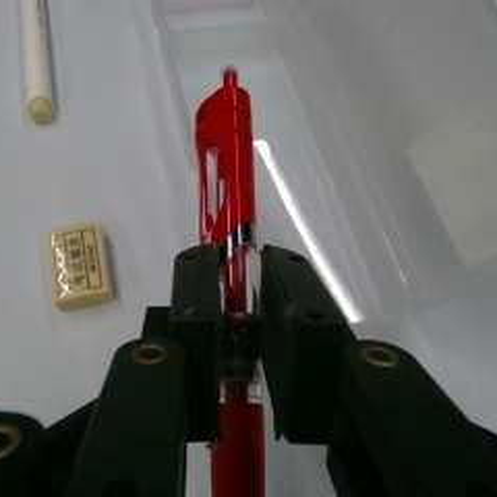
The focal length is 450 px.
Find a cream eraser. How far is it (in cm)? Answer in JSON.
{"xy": [77, 251], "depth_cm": 18.4}
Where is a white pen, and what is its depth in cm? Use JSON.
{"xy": [36, 27], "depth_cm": 24.5}
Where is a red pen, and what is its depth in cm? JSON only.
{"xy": [224, 135], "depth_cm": 10.1}
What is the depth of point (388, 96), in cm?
24.3
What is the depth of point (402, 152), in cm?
22.6
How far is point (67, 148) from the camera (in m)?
0.224
